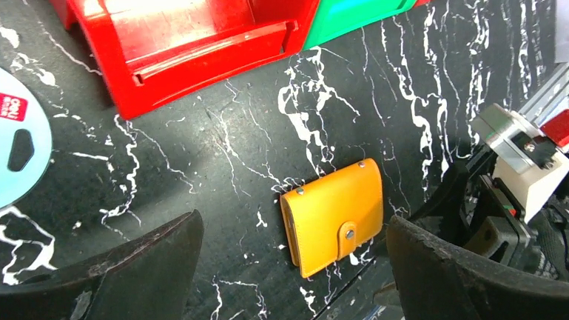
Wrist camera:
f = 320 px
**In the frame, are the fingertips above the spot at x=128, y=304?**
yes

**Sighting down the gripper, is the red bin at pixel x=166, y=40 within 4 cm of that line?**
no

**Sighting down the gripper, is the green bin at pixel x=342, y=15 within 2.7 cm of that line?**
no

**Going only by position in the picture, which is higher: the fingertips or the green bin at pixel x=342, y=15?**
the green bin at pixel x=342, y=15

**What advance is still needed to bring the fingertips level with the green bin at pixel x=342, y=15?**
roughly 13.7 cm

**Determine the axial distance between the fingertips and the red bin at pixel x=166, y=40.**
roughly 10.4 cm

